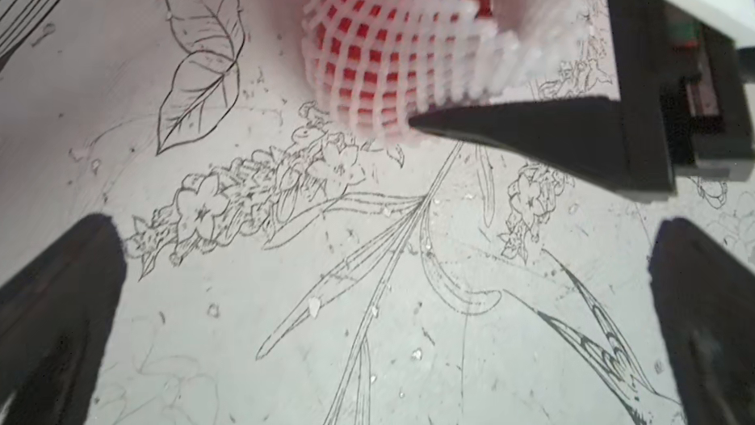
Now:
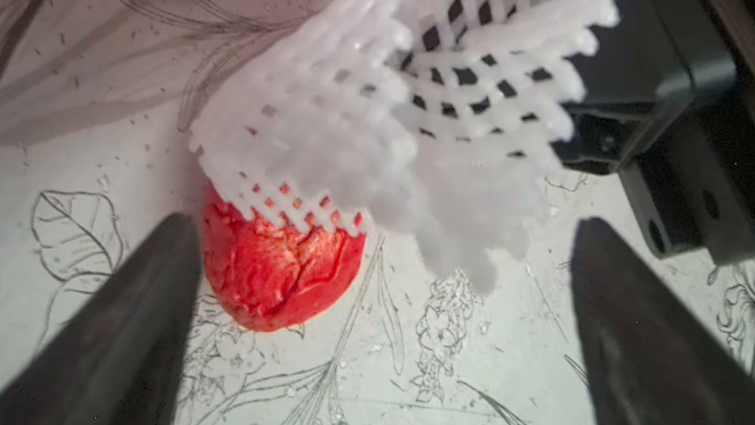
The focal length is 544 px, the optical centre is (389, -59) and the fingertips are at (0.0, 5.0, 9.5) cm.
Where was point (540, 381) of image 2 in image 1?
[620, 272]
